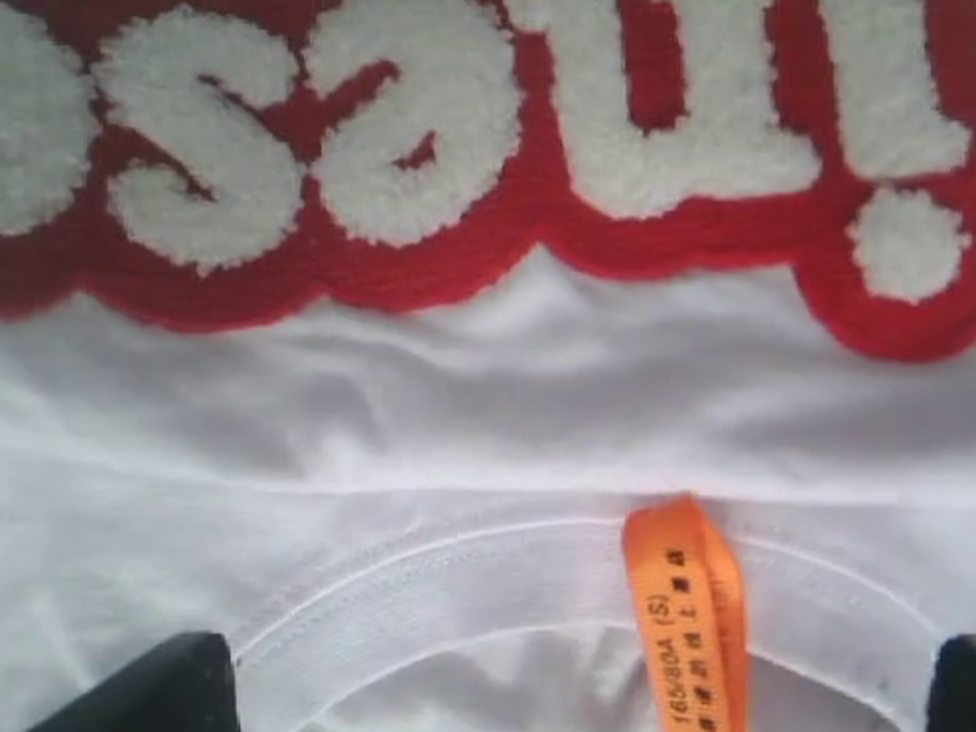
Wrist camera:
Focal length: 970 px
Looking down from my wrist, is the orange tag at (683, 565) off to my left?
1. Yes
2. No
2
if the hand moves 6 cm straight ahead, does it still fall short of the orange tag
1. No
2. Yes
1
